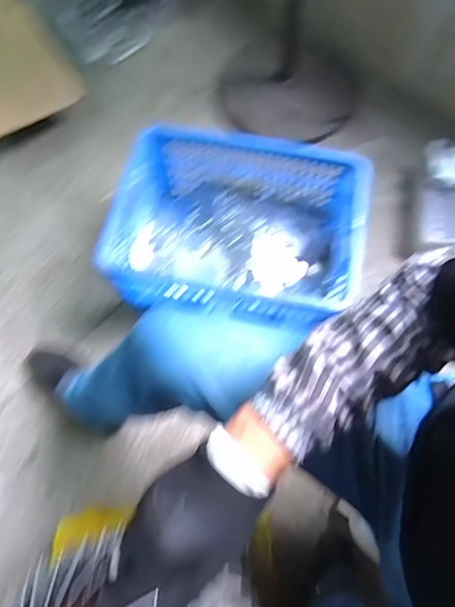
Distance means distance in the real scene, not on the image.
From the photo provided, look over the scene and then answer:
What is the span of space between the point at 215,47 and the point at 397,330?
3.491 feet

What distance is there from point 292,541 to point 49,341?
0.707 meters

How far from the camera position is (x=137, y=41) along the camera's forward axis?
1.113 meters

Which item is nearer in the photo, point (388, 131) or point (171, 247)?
point (171, 247)

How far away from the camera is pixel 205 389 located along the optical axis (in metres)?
0.457

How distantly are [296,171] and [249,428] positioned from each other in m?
0.678

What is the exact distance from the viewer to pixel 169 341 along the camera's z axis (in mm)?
474

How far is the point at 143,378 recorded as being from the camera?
51.5cm

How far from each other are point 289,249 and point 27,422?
0.725 m

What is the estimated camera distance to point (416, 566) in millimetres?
370

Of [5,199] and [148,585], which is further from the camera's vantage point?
[5,199]

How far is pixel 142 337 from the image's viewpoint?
1.564 feet

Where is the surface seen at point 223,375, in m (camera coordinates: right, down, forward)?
(-0.005, 0.085, 0.458)

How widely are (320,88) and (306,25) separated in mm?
167

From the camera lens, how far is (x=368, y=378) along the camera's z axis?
34.1cm

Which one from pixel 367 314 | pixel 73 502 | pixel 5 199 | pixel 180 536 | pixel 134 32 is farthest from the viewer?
pixel 134 32

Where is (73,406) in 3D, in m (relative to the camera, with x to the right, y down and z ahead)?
(-0.311, 0.207, 0.781)

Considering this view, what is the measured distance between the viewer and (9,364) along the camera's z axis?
91.0 centimetres

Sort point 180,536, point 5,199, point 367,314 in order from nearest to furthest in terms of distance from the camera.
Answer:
point 180,536 < point 367,314 < point 5,199

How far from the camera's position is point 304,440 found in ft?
1.061

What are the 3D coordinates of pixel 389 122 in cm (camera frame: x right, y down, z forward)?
(45.8, -51.1, 109.5)

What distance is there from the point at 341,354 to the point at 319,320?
357 mm
